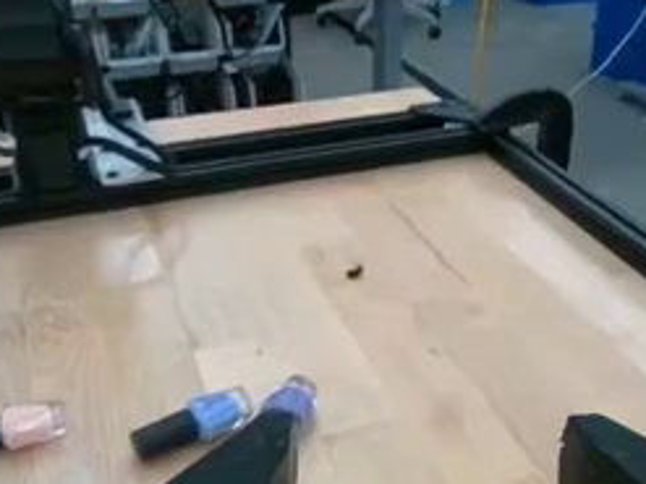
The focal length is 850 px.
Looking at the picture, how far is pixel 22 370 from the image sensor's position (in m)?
0.481

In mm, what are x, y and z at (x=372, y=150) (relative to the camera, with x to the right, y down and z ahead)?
(42, -76, 718)

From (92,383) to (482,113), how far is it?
43.2 cm

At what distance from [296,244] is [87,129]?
0.199m

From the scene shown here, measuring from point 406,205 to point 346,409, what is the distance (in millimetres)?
248

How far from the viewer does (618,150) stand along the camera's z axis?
2.876m

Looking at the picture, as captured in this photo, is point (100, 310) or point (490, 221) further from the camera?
point (490, 221)

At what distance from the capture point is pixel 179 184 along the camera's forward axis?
0.673m

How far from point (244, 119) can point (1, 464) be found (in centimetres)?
46.6

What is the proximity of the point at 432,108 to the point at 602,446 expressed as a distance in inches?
28.34

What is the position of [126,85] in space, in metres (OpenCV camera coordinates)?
(-0.491, -0.391, 2.173)

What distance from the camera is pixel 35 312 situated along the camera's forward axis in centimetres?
53.6

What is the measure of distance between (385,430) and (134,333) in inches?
6.80

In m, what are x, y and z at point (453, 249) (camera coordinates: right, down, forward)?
(0.092, 0.006, 0.595)

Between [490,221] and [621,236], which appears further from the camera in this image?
[490,221]

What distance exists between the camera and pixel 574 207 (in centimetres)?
63.7

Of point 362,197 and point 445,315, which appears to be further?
point 362,197

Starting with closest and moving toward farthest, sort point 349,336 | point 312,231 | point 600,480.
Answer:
point 600,480 → point 349,336 → point 312,231

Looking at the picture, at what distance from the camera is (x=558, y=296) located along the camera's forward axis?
540 mm

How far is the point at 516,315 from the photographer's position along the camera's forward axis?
0.523 meters

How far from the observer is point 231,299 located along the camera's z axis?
0.544 metres

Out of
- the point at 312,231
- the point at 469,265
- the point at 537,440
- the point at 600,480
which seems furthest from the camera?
the point at 312,231

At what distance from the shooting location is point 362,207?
2.151ft
